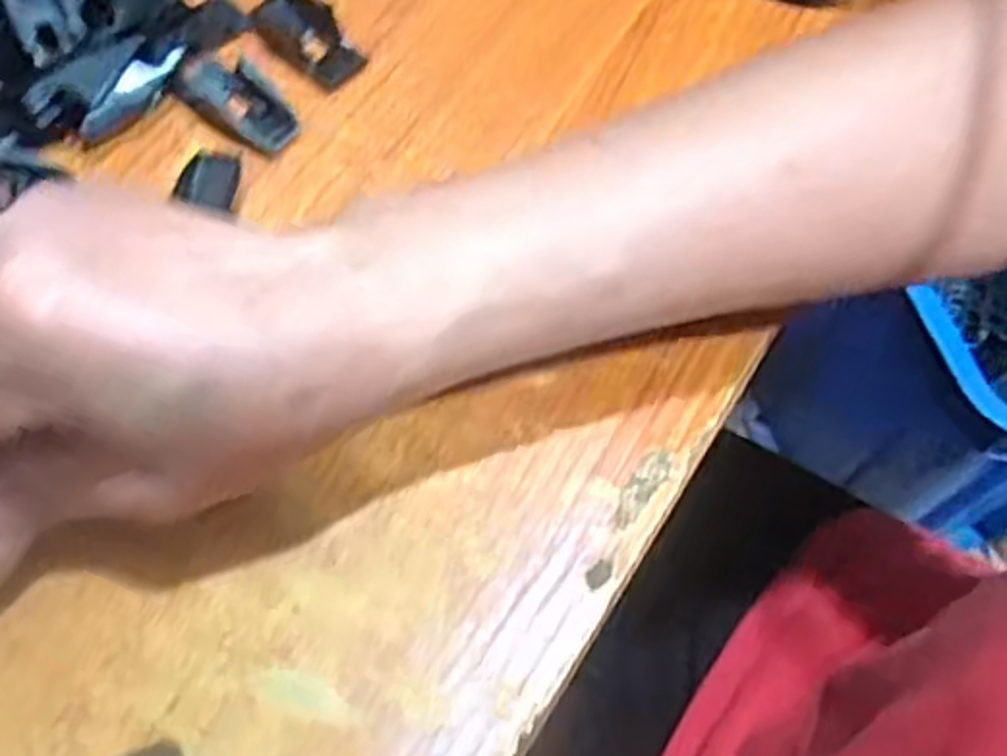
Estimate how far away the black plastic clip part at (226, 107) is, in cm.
34.2
